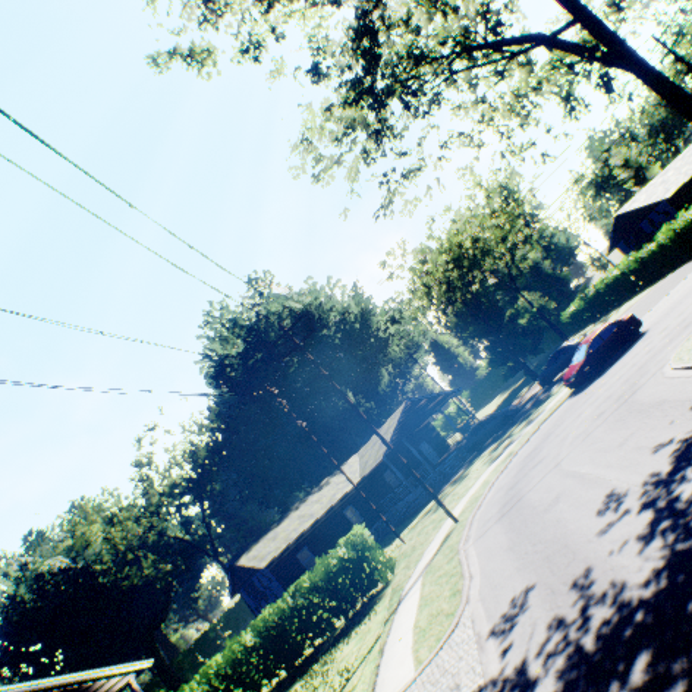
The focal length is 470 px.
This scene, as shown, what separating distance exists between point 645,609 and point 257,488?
4578 cm

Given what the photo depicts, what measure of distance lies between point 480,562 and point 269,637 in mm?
11996

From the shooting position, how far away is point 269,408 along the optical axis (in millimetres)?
53421

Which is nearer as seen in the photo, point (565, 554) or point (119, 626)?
point (565, 554)

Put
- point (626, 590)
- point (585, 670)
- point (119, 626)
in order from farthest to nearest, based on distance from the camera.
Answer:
point (119, 626) > point (626, 590) > point (585, 670)

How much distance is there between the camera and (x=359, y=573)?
65.1 ft

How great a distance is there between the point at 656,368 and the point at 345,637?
15525 millimetres

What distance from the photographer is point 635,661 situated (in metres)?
5.40

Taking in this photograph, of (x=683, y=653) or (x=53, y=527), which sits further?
(x=53, y=527)

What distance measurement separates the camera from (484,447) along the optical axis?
33.6m

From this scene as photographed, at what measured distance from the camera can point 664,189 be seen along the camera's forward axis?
128 feet

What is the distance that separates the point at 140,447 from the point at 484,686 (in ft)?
138

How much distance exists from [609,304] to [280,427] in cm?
3785

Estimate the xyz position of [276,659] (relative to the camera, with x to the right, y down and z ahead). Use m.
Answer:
(-3.03, 13.84, 19.87)

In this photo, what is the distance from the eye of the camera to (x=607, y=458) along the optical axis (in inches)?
481

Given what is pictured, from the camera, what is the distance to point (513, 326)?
59252mm

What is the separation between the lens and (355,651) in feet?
49.9

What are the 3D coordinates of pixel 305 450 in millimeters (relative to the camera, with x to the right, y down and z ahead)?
(-4303, 11756, 51147)

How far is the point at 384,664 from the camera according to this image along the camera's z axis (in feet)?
38.5

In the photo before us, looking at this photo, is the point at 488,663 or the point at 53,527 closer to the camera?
the point at 488,663

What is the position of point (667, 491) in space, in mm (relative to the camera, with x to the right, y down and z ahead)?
(6037, 2757, 8268)

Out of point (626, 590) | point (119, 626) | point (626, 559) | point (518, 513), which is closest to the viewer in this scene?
point (626, 590)

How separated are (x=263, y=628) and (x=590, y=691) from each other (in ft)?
61.4
